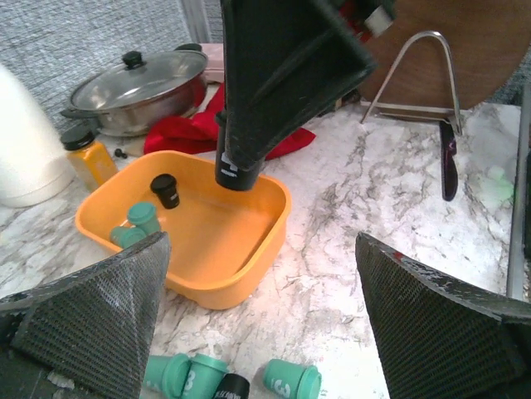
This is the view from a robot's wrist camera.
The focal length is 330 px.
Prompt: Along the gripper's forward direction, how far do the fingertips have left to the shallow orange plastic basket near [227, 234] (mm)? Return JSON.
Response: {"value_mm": 150}

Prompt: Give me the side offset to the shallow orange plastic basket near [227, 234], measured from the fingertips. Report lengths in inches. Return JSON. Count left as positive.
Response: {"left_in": 1.6}

